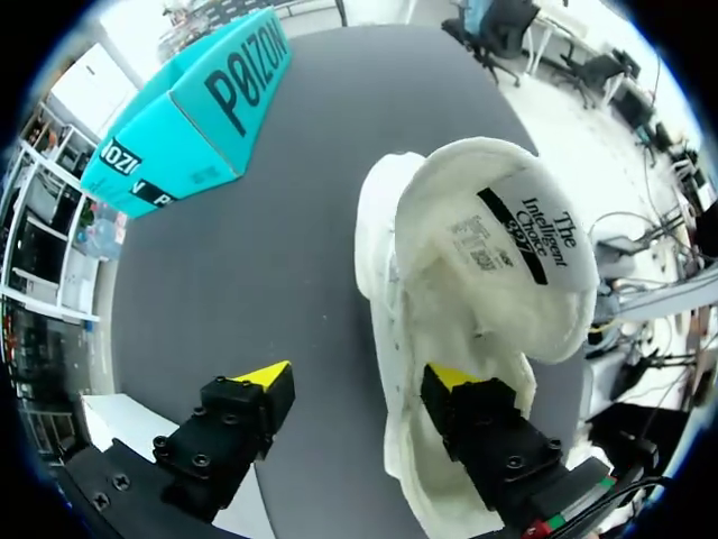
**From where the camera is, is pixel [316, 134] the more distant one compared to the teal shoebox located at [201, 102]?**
yes

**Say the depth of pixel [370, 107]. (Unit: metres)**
Pixel [370, 107] sits about 0.262 m away.

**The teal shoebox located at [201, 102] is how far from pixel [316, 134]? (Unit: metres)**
Estimated: 0.152 m.

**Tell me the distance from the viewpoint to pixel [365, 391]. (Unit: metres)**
Depth: 0.183 m.

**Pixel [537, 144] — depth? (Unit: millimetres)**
Roughly 232 mm from the viewpoint.

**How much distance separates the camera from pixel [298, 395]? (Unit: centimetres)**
It's about 18.8 cm away.

